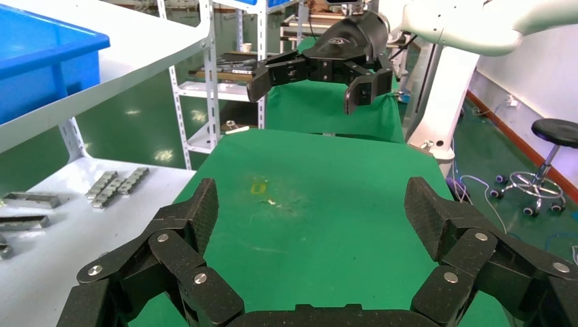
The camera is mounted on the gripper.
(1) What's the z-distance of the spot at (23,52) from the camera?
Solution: The camera is 39 cm from the spot at (23,52).
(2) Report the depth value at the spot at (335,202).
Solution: Maybe 64 cm.
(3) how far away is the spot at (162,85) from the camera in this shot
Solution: Roughly 376 cm from the viewpoint.
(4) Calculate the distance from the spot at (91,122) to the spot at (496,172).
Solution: Looks like 371 cm.
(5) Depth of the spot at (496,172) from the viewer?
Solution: Somewhere near 253 cm.
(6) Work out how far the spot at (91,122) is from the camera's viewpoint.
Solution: The depth is 281 cm.
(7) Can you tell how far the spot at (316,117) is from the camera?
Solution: 143 cm or so.
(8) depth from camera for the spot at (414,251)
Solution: 54 cm, roughly.
